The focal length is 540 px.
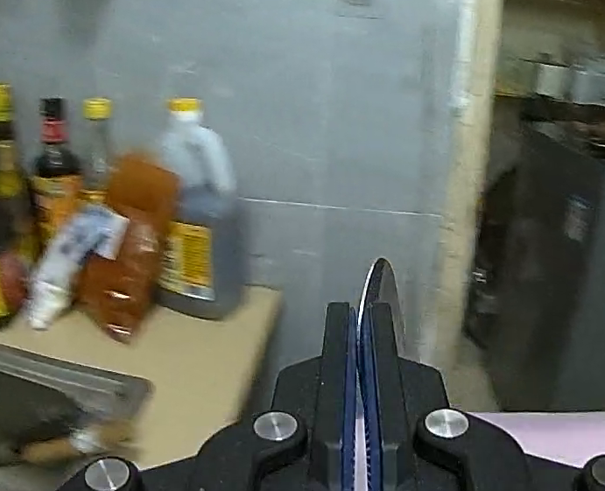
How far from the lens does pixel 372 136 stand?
2.093 feet

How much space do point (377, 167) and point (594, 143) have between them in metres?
0.756

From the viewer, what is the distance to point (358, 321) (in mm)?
123

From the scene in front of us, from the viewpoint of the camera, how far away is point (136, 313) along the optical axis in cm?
59.5

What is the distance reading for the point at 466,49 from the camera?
0.589 m

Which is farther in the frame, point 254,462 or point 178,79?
point 178,79

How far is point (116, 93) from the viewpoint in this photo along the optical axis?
2.157 ft

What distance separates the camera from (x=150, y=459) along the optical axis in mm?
429

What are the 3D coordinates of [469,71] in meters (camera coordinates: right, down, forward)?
(0.199, -0.207, 0.600)

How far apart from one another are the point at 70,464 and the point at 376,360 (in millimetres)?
421

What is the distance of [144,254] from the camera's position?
58.5cm

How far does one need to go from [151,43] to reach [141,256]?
0.267 metres

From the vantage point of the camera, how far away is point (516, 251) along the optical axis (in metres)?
1.508

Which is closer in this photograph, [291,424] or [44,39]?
[291,424]

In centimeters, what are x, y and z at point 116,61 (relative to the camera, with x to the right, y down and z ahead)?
(-24.6, -23.0, 64.1)

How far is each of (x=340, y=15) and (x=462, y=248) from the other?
0.340 meters

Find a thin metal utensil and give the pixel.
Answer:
(379, 283)

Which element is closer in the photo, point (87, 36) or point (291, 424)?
point (291, 424)
